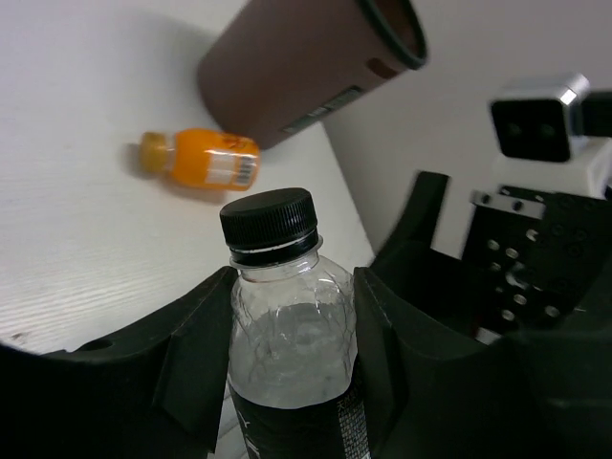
the orange bottle longest visible dimension (cm)	12.6
breadth of the orange bottle (cm)	6.0
sensor-to-orange bottle distance (cm)	38.5
